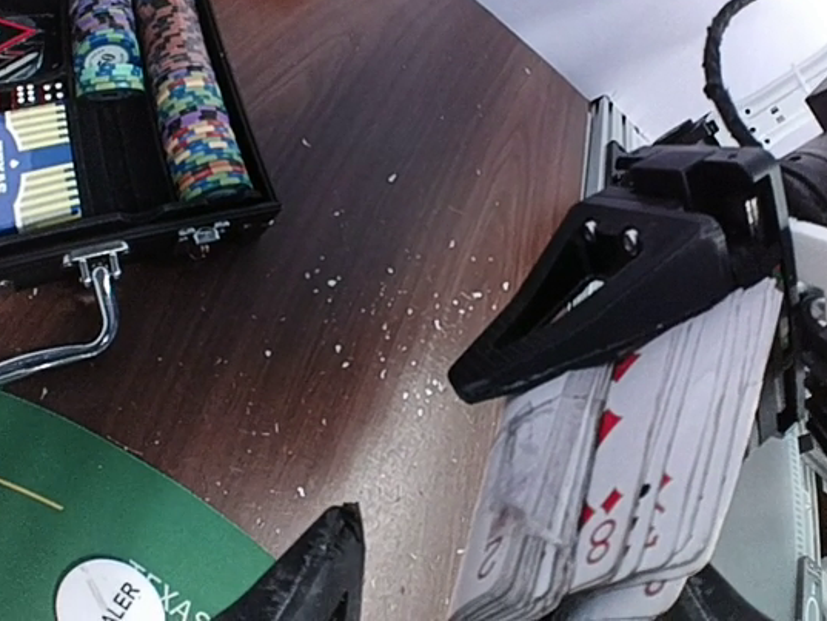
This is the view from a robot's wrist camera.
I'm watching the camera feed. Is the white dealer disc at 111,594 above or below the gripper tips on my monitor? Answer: below
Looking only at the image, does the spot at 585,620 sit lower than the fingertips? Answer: yes
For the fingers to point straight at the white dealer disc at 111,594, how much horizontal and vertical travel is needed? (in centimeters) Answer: left by 15.5 and down by 9.5
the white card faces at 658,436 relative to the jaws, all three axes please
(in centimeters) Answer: right by 3.5, up by 1.2 and forward by 1.4
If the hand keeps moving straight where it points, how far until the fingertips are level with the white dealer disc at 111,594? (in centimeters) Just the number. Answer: 0.9
